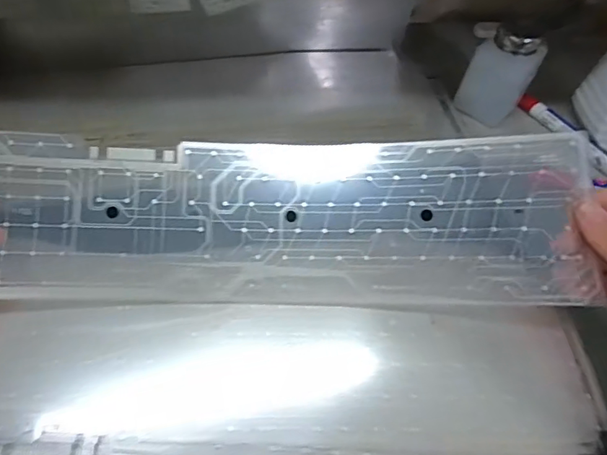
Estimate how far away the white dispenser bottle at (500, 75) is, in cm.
48.0
